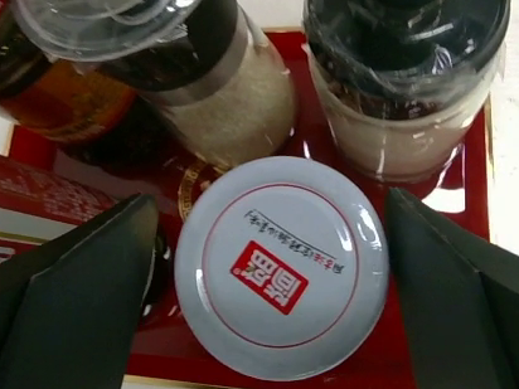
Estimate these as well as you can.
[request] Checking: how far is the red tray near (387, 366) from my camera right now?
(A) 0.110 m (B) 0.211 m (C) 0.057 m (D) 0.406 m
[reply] B
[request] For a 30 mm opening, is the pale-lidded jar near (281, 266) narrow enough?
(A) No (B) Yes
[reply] A
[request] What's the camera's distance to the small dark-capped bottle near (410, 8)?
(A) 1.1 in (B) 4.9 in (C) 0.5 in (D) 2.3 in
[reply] B
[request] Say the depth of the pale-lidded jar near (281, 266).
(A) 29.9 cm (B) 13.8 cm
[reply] B
